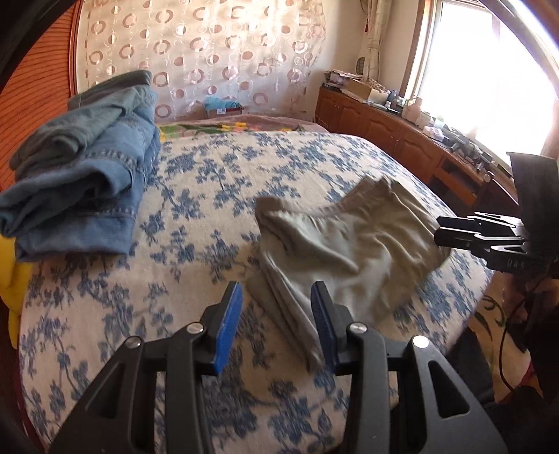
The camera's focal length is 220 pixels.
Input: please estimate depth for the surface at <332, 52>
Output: 1594 millimeters
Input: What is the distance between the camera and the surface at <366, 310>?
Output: 151 millimeters
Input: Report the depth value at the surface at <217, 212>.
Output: 229 millimeters
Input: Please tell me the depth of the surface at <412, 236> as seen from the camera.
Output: 189 millimeters
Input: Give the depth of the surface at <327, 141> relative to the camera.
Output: 441 millimeters
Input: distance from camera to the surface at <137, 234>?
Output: 190 millimeters
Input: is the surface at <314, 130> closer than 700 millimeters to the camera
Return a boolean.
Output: false
